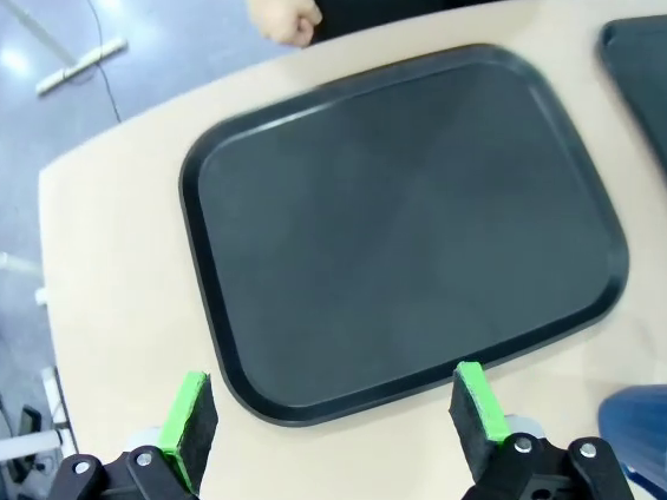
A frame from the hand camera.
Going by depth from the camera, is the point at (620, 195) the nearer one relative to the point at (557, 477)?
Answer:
no
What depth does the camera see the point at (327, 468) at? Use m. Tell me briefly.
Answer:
Somewhere near 0.301 m.
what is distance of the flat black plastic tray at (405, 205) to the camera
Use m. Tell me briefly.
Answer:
I'd say 0.339 m.
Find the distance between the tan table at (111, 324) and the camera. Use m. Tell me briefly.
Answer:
Estimated at 0.349 m.
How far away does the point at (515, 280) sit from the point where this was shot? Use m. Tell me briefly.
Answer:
0.316 m or so.
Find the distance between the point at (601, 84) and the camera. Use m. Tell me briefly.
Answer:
Depth: 0.349 m.
